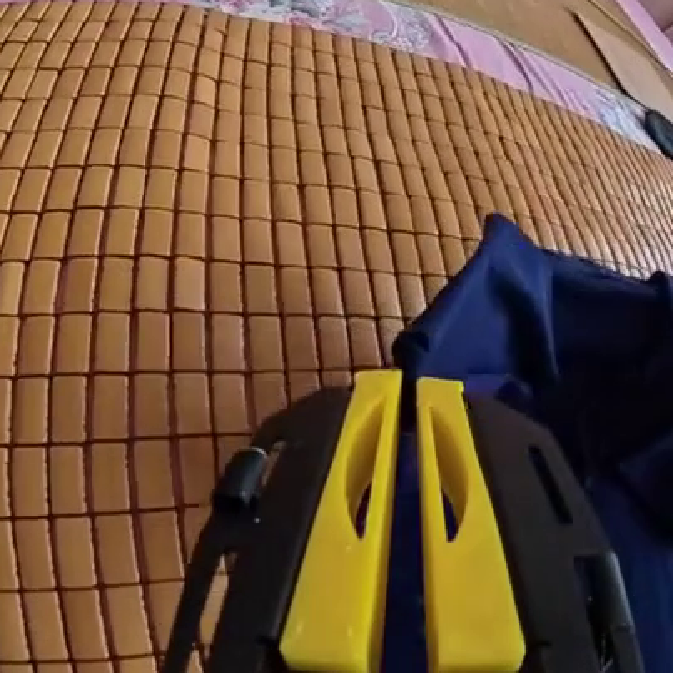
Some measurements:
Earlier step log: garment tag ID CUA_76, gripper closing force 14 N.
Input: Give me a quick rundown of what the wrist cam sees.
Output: Two yellow gripper fingers with dark mounts reach in from the bottom, over a dark navy piece of fabric. The fabric lies on a mat made of small tan rectangular tiles. A pink floral cloth runs along the top edge, with a brown surface beyond it.
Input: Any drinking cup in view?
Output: No, there's no cup in view.
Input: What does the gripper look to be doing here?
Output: It seems to be handling a dark blue piece of fabric, maybe to fold or straighten it.
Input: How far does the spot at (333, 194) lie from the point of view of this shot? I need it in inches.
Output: 17.7 in
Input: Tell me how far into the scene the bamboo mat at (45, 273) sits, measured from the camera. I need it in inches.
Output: 12.9 in
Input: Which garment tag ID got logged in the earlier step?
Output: CUA_76
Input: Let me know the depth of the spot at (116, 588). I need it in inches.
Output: 10.3 in
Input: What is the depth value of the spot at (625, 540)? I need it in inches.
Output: 15.0 in
